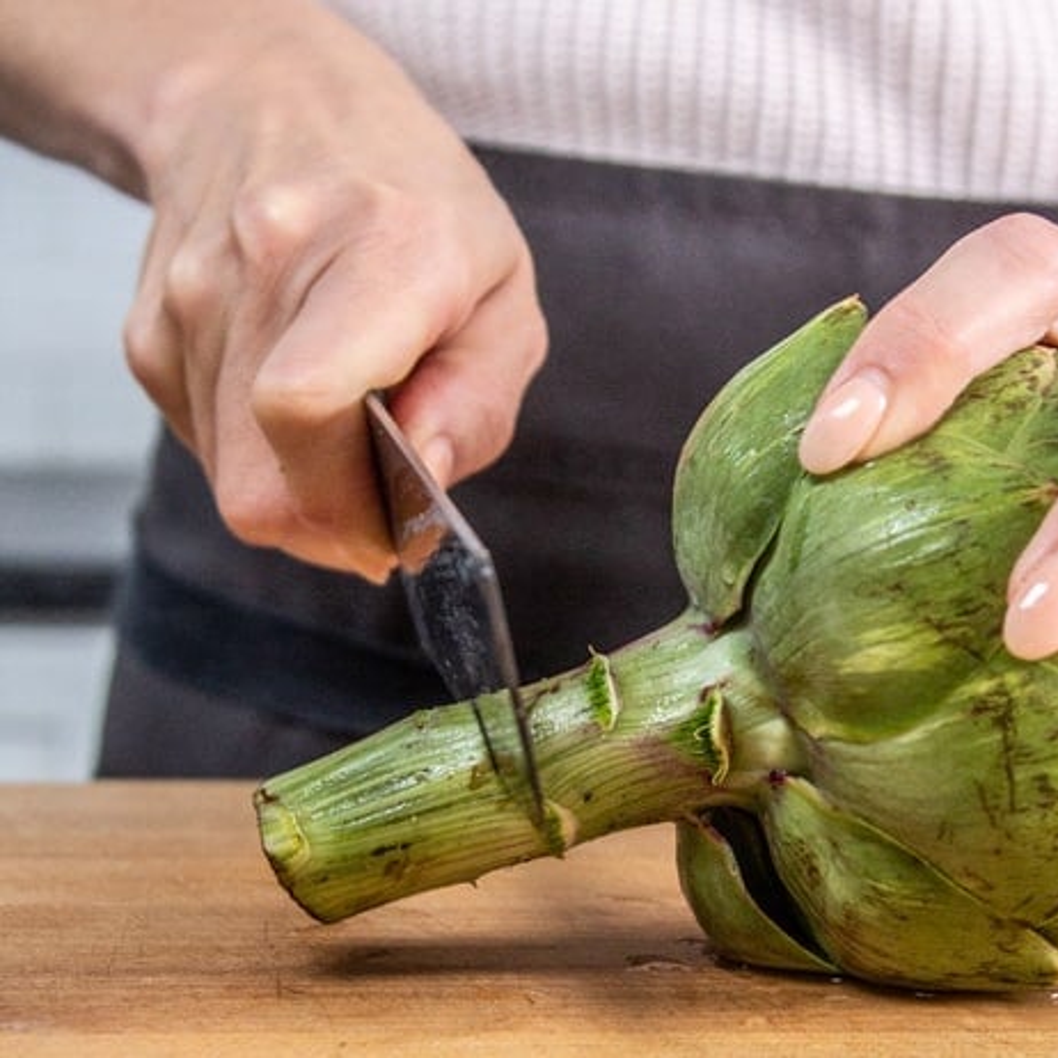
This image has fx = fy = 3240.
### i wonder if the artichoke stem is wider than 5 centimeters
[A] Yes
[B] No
B

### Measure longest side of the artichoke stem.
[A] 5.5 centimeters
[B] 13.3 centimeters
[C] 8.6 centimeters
C

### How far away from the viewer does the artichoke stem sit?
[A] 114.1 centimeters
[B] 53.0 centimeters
B

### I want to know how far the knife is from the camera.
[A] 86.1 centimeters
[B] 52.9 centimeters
B

